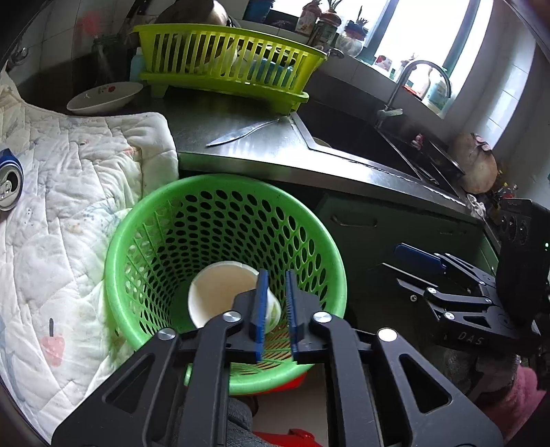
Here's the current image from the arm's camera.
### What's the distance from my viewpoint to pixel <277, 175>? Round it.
0.32 metres

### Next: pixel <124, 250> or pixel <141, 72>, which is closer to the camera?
Pixel <124, 250>

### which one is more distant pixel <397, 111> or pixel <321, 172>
Pixel <397, 111>

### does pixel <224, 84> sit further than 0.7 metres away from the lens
No

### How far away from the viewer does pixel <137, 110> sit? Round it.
0.30 metres

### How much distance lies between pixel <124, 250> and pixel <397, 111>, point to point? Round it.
0.87 metres

